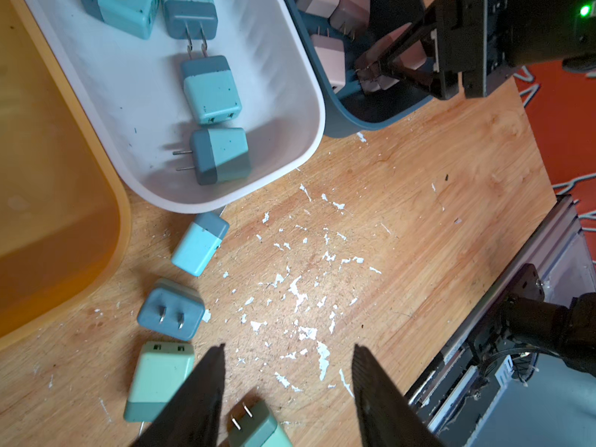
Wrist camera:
- From where the camera stands, is point (339, 208) or point (134, 396) closer?
- Closer: point (134, 396)
- Give the depth of the green plug at (258, 428) relative to the camera.
- About 0.217 metres from the camera.
- Ranking point (252, 78) and the yellow tray at (21, 193) by distance from the camera, which comes out farther?
- Point (252, 78) is farther.
- How far into the scene is point (244, 176), counting from the camera?
- Close to 0.218 metres.
- Say the depth of point (296, 89).
- 0.224 metres.
- Is point (383, 266) at less than 0.6 metres from the camera? Write 1 for yes and 0 for no.
- 1
- depth of point (283, 60)
- Roughly 0.222 metres from the viewpoint.
